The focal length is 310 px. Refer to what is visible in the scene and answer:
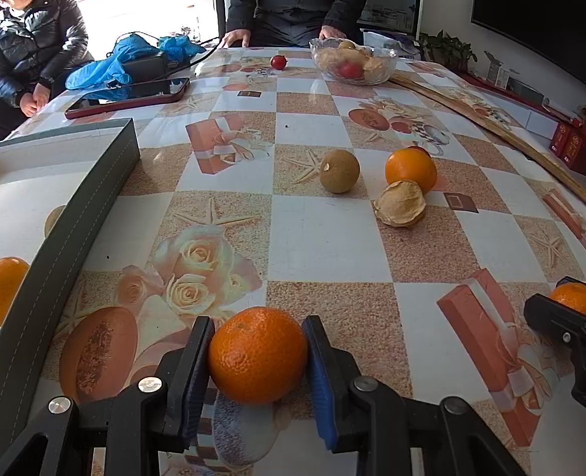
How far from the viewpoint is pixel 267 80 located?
0.363 m

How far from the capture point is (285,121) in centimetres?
27.0

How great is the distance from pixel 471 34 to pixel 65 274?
98.35 inches

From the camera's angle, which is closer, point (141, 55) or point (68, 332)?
point (68, 332)

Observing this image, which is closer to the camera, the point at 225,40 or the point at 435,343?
the point at 435,343

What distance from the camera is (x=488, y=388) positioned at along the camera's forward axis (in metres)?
0.110

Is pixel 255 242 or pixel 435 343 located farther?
pixel 255 242

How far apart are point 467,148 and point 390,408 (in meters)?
0.289

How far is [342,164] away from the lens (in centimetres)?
18.4

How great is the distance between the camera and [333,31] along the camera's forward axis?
913mm

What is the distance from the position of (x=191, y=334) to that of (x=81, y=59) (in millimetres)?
1433

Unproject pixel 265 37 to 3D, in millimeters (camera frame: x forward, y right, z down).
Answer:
(1052, -88, -810)

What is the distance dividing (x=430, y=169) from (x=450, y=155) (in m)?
0.095

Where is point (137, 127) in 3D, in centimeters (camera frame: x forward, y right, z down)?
(26.0, -14.9, -11.0)

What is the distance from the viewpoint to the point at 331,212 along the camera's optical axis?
0.183 meters

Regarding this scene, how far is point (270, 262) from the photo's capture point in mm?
153

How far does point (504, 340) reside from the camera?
0.127 m
